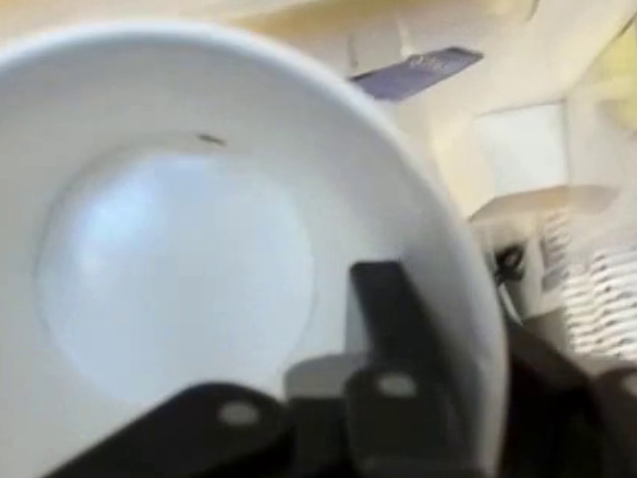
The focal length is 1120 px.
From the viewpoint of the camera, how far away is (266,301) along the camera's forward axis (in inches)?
7.90

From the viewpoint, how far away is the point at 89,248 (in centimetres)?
19.5

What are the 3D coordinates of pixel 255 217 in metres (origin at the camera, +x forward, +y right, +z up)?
(0.196, -0.011, 0.004)

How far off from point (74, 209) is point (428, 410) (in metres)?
0.091

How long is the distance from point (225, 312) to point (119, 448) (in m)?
0.089

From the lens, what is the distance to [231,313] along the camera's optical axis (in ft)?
0.658

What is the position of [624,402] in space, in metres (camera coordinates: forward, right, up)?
(0.125, 0.033, -0.018)

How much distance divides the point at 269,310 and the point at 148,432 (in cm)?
8.7

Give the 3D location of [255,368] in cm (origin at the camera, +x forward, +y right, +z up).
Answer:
(20.2, -1.1, -2.3)

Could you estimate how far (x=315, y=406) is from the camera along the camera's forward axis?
132mm

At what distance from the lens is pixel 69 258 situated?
0.638ft

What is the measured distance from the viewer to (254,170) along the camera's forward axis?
19.3cm

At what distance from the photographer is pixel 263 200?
0.642ft

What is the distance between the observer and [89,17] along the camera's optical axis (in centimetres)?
39.9

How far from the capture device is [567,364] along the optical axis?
0.437ft
